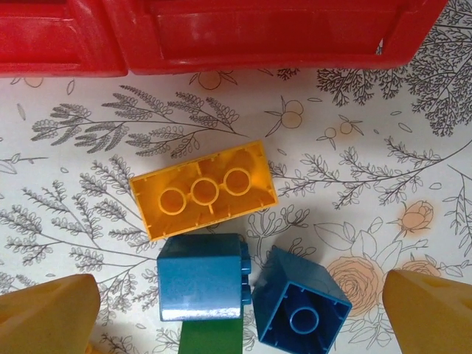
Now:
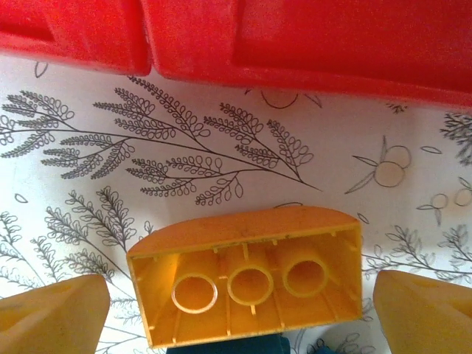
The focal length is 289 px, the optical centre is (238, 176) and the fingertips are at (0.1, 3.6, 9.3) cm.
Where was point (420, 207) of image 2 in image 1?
[318, 139]
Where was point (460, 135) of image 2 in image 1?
[331, 87]
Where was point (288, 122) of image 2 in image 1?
[219, 97]
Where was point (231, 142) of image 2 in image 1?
[186, 115]
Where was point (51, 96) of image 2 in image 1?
[77, 104]
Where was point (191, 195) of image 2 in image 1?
[167, 152]
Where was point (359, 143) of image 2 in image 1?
[266, 103]
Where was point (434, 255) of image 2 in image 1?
[338, 171]
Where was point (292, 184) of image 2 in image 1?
[229, 135]
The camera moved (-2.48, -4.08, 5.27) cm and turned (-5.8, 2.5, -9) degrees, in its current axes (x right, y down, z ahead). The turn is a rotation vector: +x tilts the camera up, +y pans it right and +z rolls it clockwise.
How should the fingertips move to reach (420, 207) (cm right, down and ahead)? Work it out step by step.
In image 1: (318, 139)
Lens distortion: small
Without the rotation = (318, 139) rotated by (5.8, -2.5, 9) degrees = (313, 122)
Disparity in x = 313 - 420 = -107 px
Pixels from centre = 313 - 238 = 75 px
Depth = (focal length * move right - pixels from centre * move ahead) / disparity = (289 * (-2.48) - 75 * 5.27) / (-107) = (-716.72 - 395.25) / (-107) = -1111.97 / (-107) = 10.4 cm
Right of the camera = (x - centre x) * depth / focal length = (420 - 238) * 10.4 / 289 = 6.5 cm
Down from the camera = (y - centre y) * depth / focal length = (207 - 176) * 10.4 / 289 = 1.1 cm
From the fingertips = (right, down, depth) - fingertips = (6.5, 1.1, 10.4) - (0.1, 3.6, 9.3) = (6.4, -2.5, 1.1) cm
Between the fingers? no
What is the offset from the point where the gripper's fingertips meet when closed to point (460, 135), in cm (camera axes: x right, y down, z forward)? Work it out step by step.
In image 1: (331, 87)
Lens distortion: small
Without the rotation = (331, 87) rotated by (5.8, -2.5, 9) degrees = (336, 71)
Disparity in x = 336 - 460 = -124 px
Pixels from centre = 336 - 238 = 98 px
Depth = (focal length * move right - pixels from centre * move ahead) / disparity = (289 * (-2.48) - 98 * 5.27) / (-124) = (-716.72 - 516.46) / (-124) = -1233.18 / (-124) = 9.9 cm
Right of the camera ~ 7.8 cm
Down from the camera ~ -1.4 cm
From the fingertips = (right, down, depth) - fingertips = (7.8, -1.4, 9.9) - (0.1, 3.6, 9.3) = (7.7, -5.0, 0.6) cm
Between the fingers? no
